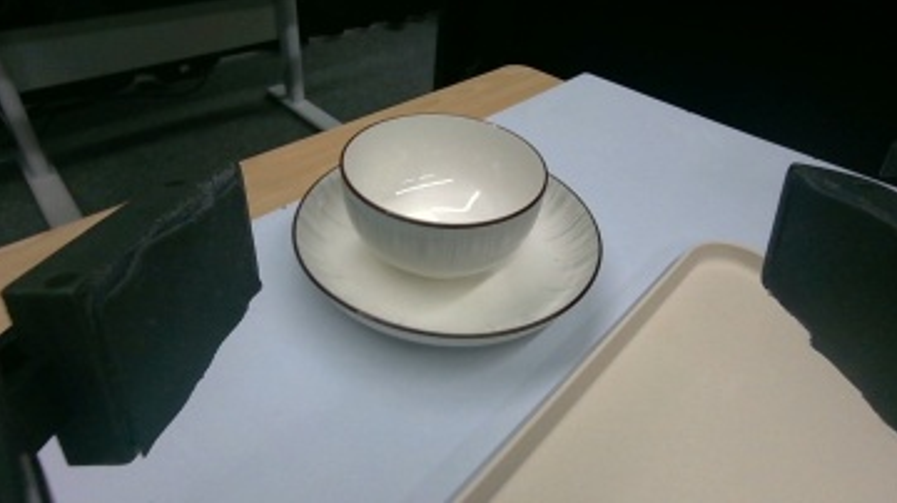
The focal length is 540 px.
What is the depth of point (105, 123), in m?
1.692
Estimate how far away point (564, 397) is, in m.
0.253
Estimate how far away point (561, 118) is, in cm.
52.4
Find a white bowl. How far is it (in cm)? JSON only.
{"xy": [444, 175], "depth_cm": 35.8}
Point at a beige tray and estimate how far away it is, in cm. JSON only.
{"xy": [706, 412], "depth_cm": 26.6}
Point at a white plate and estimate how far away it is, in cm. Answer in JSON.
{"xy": [487, 310], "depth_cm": 30.2}
